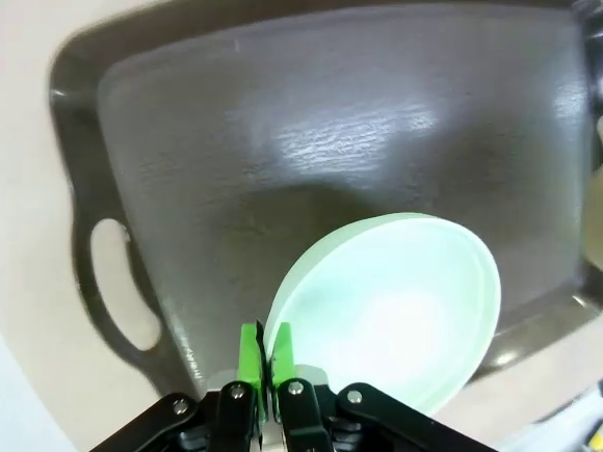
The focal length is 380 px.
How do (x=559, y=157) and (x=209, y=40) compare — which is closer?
(x=209, y=40)

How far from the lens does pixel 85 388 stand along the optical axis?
0.786 feet

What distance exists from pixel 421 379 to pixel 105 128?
22.0 cm

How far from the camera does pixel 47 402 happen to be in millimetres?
238

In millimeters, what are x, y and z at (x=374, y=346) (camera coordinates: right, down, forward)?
(36, 59, 176)

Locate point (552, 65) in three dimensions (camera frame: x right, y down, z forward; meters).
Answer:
(0.180, -0.115, 0.211)

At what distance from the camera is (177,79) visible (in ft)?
0.61

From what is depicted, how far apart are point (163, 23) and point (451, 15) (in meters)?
0.16

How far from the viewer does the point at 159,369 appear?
21.9 centimetres

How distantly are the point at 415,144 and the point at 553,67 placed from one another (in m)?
0.13

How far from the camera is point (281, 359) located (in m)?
0.12

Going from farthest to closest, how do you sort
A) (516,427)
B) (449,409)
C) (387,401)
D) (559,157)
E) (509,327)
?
1. (516,427)
2. (449,409)
3. (509,327)
4. (559,157)
5. (387,401)

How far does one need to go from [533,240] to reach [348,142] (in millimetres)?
168

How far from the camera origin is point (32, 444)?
249 mm

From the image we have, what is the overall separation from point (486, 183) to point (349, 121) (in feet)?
0.34

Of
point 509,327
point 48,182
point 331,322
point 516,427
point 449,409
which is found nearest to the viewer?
point 331,322

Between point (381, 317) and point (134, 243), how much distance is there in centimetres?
14.4

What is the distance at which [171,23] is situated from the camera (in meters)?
0.17

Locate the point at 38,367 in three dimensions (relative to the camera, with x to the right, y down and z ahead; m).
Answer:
(-0.204, 0.109, 0.228)

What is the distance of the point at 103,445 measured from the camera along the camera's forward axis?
0.08 m

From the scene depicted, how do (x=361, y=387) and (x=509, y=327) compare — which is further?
(x=509, y=327)

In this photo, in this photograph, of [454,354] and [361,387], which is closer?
[361,387]

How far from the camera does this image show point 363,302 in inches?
6.58
